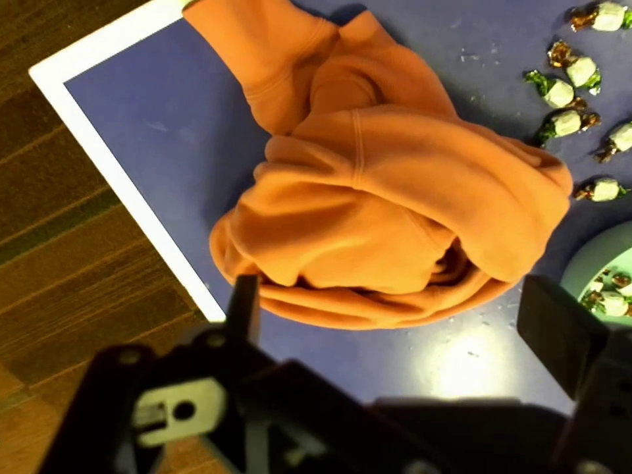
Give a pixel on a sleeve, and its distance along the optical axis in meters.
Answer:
[270, 56], 0.363 meters

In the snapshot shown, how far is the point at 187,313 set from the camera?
1446mm

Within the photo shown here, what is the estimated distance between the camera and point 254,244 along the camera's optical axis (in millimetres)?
339

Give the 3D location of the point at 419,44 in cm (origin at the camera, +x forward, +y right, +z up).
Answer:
(40.7, 8.6, 16.1)

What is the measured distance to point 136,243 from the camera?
4.327 feet

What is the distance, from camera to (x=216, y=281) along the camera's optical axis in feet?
1.64

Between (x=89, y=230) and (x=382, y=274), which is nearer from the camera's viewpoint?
(x=382, y=274)

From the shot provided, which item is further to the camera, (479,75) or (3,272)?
(3,272)

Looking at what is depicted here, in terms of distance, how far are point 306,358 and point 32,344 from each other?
4.118 feet

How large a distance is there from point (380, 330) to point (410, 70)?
0.978 feet

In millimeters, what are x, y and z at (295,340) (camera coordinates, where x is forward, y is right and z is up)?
(549, -23, -117)

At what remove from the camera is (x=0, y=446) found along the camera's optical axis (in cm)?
164.8

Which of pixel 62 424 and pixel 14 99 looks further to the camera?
pixel 14 99

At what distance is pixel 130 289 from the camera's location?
1391mm

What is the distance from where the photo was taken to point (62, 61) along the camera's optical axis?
15.13 inches

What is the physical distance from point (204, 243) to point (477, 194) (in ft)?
0.88

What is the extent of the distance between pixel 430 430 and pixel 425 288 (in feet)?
0.94

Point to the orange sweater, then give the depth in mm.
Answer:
[393, 191], 291 mm

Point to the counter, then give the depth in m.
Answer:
(155,131), 0.419 m

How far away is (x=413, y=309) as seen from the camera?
0.37 m
